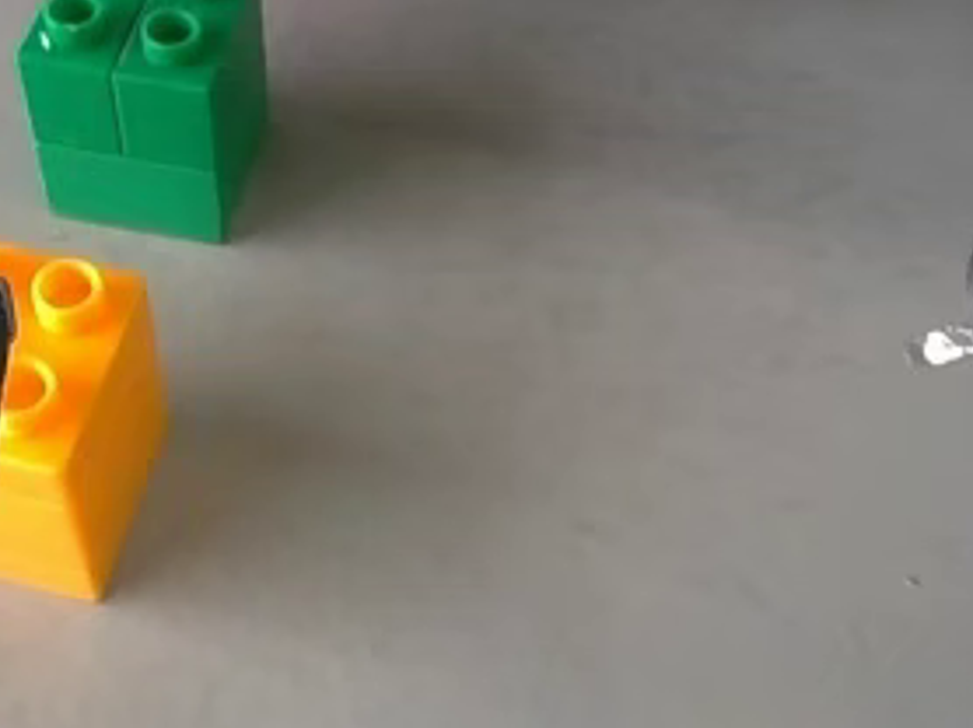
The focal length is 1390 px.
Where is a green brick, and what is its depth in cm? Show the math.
Pixel: (78, 33)
Endpoints: (32, 25), (124, 46)
Apparent span = √((124 - 32)² + (46 - 25)²) = 94 px
Actual span ≈ 1.4 cm
Depth = focal length × actual span / apparent span = 1390 × 1.4 / 94 = 20.7 cm
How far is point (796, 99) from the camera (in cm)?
25.0
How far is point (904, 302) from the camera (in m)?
0.220
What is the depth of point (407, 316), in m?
0.219
